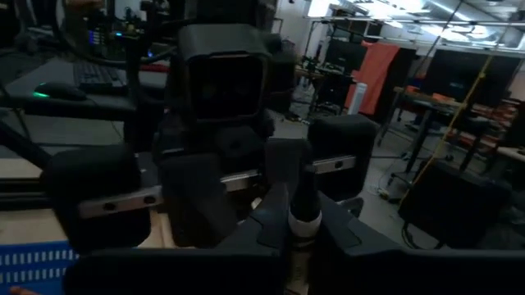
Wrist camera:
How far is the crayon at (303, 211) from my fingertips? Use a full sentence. The gap from the gripper tips to the crayon at (303, 211) is around 3.5 centimeters.
